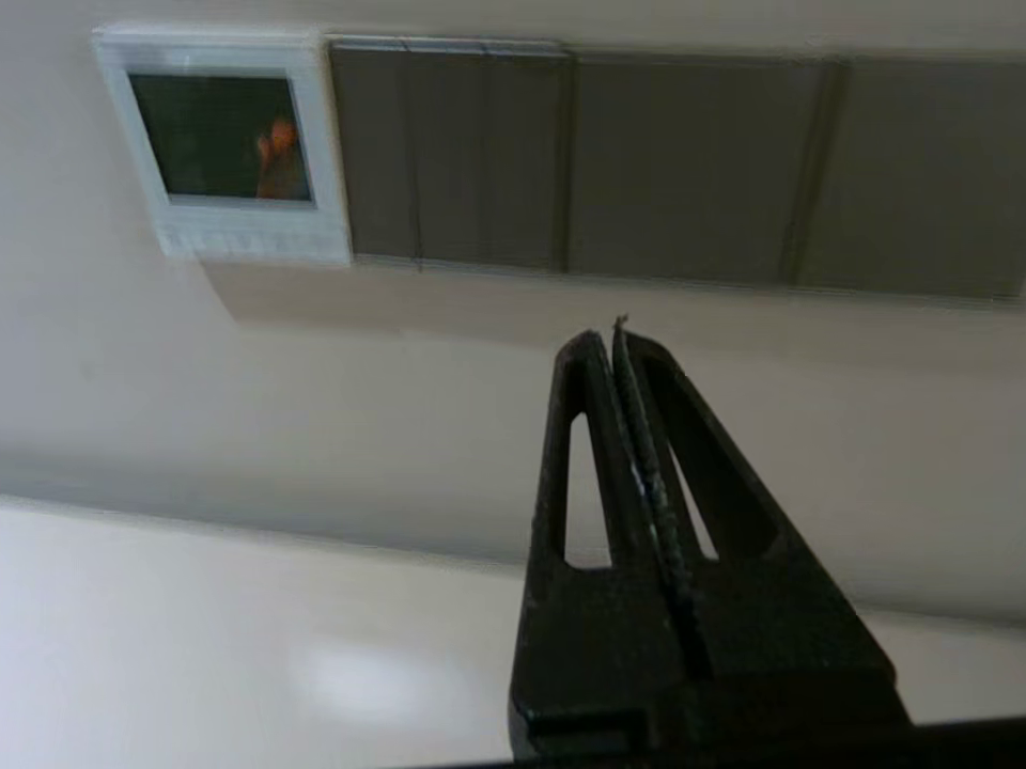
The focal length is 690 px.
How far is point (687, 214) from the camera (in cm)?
24.4
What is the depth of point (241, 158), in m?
0.26
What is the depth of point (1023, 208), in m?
0.22
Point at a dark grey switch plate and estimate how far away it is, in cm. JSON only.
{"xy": [963, 131], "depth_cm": 21.4}
